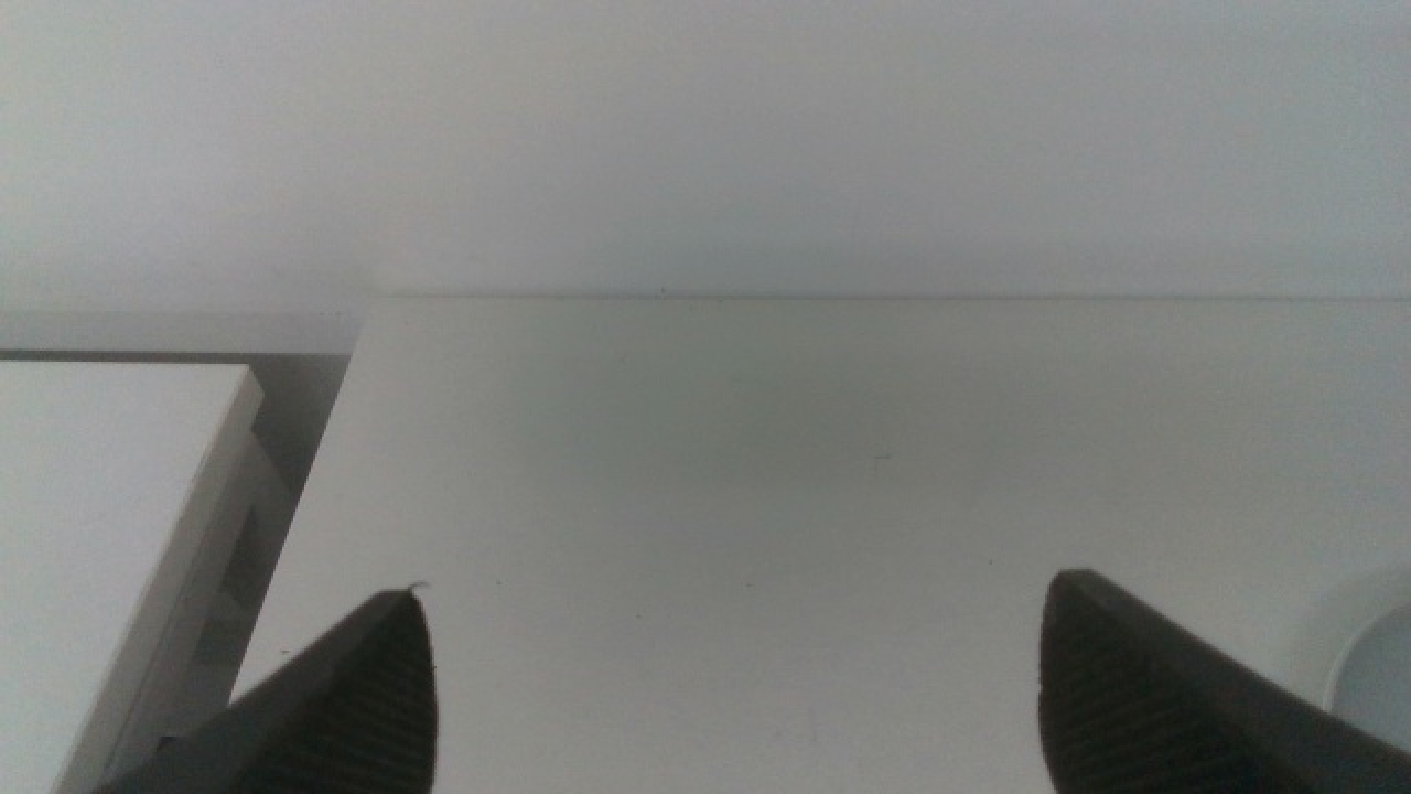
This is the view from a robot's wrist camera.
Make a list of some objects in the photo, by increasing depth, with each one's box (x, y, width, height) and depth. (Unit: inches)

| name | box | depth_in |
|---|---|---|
| white cabinet | [238, 300, 1173, 494] | 18.8 |
| white cabinet | [0, 362, 289, 430] | 19.5 |

